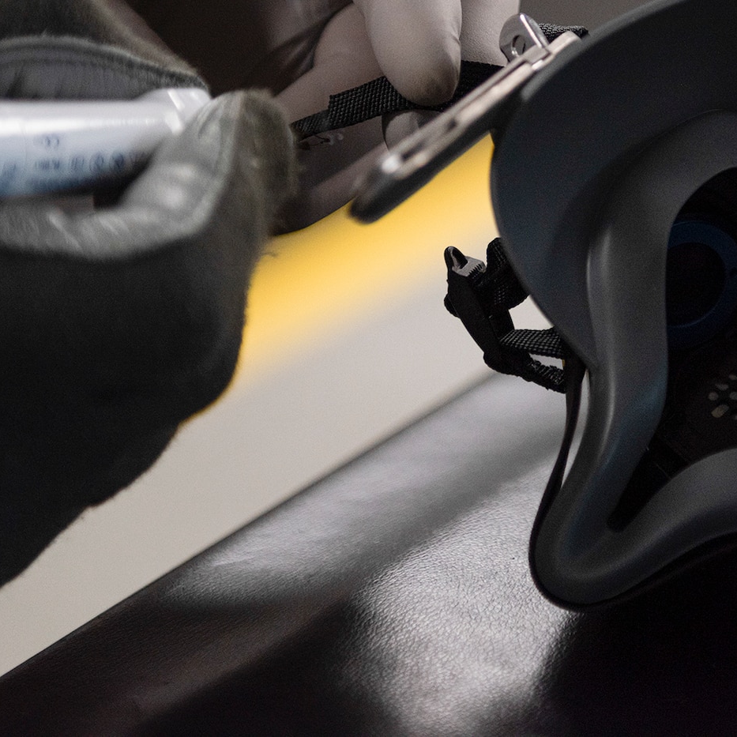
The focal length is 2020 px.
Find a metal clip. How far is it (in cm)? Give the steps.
Position in the image: (456, 122)
Opposite edges: (355, 219), (572, 32)
Size in pixels = sqrt((572 - 355)^2 + (219 - 32)^2) = 286 px
Real size ≈ 5.8 cm
Distance = focal length * real size / size in pixels = 2020 * 5.8 / 286 = 41.0 cm
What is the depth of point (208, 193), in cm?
39.7
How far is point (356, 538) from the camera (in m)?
0.51
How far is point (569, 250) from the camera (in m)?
0.45
